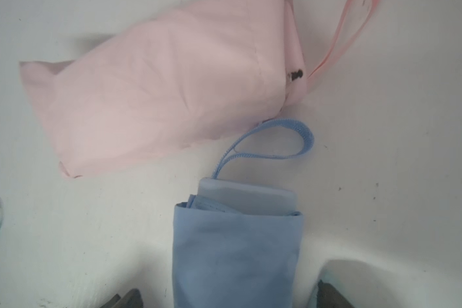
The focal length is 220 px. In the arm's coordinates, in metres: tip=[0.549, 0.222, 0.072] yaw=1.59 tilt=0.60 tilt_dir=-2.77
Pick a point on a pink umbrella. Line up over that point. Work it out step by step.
Pink umbrella: pixel (164, 81)
Spot straight below the gripper: (229, 262)
Offset right in the image ≈ -0.029 m
Offset up in the image ≈ 0.099 m
Image right, in the arm's axes = (cos(yaw), sin(yaw)) = (cos(1.59), sin(1.59)) = (-0.019, 1.000)
Image up, in the arm's axes = (-sin(yaw), cos(yaw)) = (-1.000, -0.019)
Move = offset right × image right + offset up × image up = -0.029 × (-0.019, 1.000) + 0.099 × (-1.000, -0.019) = (-0.098, -0.031) m
New position = tip + move = (0.549, 0.222) + (-0.098, -0.031) = (0.451, 0.191) m
Distance to move = √((-0.098)² + (-0.031)²) = 0.103 m
Lined up already (within 0.02 m)? 0.103 ≥ 0.02, so no
